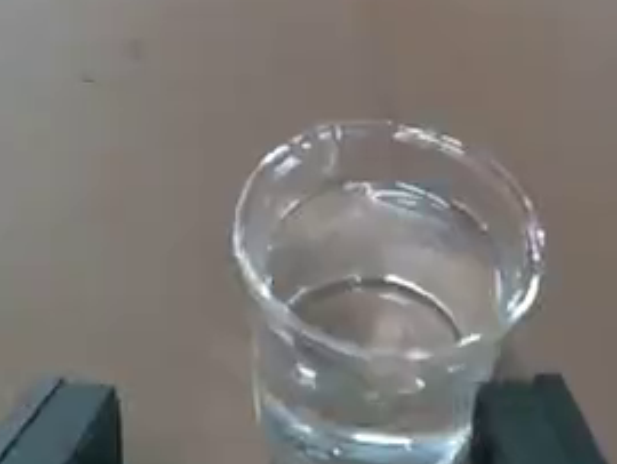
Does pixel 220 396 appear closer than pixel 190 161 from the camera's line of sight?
Yes

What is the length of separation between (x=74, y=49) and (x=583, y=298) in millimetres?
190

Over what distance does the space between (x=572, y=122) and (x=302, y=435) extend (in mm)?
155

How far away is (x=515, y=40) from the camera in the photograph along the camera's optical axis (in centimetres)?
32.0

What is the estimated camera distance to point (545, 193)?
272 millimetres

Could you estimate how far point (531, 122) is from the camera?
0.957ft

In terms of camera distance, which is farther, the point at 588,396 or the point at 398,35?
the point at 398,35

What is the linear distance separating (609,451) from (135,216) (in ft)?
0.469

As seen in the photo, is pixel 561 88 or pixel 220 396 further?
pixel 561 88

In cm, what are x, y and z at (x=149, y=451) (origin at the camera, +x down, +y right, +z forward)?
(5.1, -3.7, 21.7)

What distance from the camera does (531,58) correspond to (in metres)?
0.313

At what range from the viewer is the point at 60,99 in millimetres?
293

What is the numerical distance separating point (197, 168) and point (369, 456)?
0.385ft

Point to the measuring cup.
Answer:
(387, 318)

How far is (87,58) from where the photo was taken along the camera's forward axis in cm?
30.6

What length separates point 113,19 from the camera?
321 millimetres

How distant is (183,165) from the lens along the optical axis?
0.275 m

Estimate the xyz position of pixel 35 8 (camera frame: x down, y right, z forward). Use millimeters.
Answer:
(-83, -101, 323)
